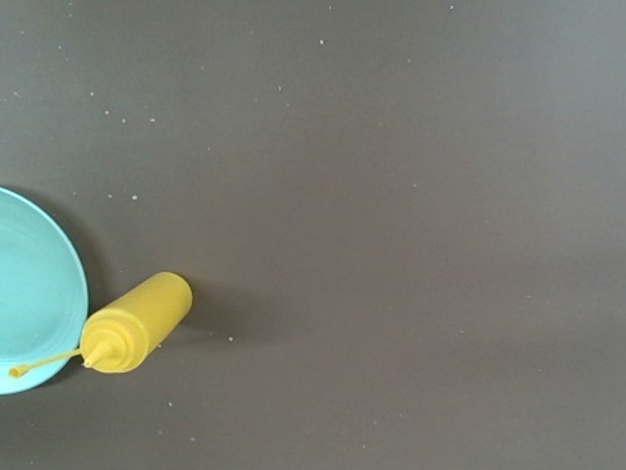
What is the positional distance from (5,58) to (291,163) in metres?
0.265

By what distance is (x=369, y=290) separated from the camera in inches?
20.79

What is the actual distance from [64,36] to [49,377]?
305mm

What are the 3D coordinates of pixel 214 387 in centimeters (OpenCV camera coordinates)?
(-9.5, 14.9, 55.0)

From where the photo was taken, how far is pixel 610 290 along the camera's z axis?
51.6cm

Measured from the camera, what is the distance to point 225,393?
1.806 feet

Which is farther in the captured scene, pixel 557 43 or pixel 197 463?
pixel 197 463

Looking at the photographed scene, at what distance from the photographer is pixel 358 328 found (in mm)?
534

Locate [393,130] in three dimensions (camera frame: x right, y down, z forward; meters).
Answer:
(0.071, -0.091, 0.508)

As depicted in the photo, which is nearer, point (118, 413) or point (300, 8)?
point (300, 8)

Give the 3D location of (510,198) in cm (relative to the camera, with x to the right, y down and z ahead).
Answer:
(17.7, -3.2, 51.0)

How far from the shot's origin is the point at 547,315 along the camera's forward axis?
0.522 meters

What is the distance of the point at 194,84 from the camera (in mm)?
512

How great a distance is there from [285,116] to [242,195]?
80mm

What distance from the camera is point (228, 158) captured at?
20.45 inches

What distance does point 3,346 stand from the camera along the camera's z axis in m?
0.550

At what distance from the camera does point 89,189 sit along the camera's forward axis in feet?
1.739

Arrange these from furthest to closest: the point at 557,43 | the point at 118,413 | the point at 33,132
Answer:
the point at 118,413
the point at 33,132
the point at 557,43

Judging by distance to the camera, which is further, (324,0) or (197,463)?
(197,463)

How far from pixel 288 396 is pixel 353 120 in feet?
0.874

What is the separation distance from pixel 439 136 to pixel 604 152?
148mm

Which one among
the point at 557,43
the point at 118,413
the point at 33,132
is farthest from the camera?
the point at 118,413

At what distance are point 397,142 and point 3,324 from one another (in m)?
0.407
